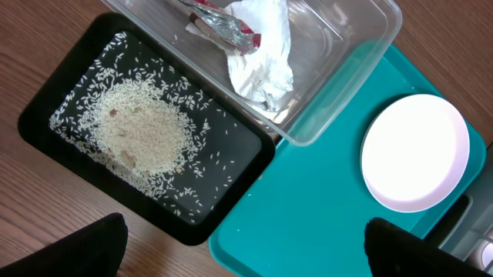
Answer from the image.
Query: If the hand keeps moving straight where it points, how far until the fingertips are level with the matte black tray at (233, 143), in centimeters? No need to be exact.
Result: 25
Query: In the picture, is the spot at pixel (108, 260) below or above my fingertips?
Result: below
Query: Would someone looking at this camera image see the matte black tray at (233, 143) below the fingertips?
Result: no
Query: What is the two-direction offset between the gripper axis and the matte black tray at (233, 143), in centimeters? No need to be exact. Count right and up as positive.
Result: (-2, -9)
